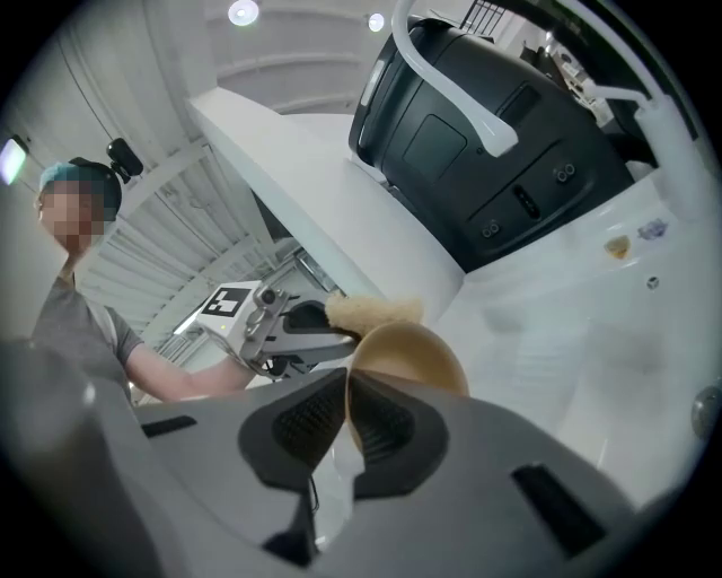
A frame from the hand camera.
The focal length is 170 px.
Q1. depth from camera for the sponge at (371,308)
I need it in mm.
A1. 127 millimetres

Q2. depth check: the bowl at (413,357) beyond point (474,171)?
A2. no

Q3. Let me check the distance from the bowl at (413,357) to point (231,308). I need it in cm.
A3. 19.9 centimetres

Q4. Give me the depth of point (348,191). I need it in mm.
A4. 422 millimetres

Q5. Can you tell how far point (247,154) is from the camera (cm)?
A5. 39.8 centimetres

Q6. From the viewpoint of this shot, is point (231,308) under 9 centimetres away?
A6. no

